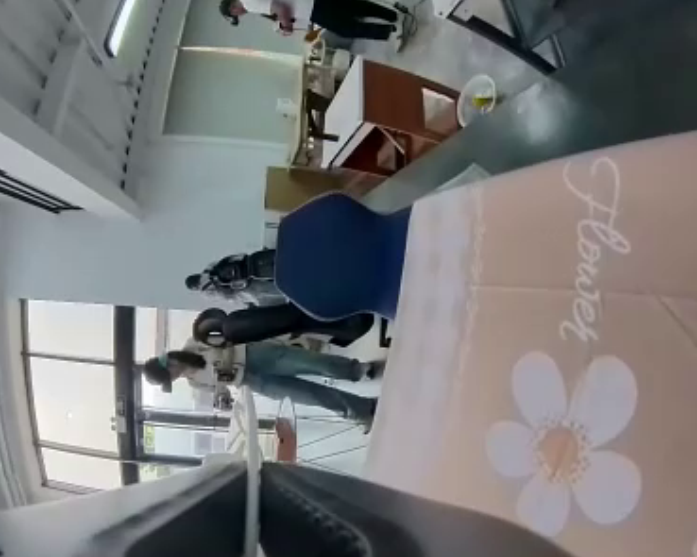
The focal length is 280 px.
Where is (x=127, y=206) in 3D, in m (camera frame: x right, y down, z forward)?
(-2.378, -0.899, 2.535)

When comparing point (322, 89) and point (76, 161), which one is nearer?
point (76, 161)

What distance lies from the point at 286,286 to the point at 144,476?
4.425 metres

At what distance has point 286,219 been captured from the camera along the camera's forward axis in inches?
39.69

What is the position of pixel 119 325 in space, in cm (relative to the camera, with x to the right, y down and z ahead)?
(-303.2, 57.9, 297.7)

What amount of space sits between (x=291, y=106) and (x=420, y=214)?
11.166 ft

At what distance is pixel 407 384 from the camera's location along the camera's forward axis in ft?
1.488

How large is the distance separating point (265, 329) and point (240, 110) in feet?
11.789

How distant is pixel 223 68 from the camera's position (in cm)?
342.1

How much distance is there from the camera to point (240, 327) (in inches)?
43.12

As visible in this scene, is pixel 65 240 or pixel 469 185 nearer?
pixel 469 185

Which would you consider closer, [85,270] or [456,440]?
[456,440]

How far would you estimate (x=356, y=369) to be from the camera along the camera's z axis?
1.944 metres

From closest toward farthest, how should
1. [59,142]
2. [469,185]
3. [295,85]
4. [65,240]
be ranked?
1. [469,185]
2. [59,142]
3. [65,240]
4. [295,85]

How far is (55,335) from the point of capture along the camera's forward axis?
259.4 centimetres

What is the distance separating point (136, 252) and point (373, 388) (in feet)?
10.439

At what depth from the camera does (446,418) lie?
36.0cm

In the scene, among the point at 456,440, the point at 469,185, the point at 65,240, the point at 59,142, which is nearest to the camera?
the point at 456,440

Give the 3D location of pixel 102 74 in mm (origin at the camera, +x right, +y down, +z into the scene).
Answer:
(-2237, -2213, 1901)

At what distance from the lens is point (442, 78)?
1.731 metres

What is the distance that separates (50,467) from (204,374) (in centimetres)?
450.8

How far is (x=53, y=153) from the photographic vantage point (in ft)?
3.934

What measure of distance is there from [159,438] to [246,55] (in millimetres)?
5845
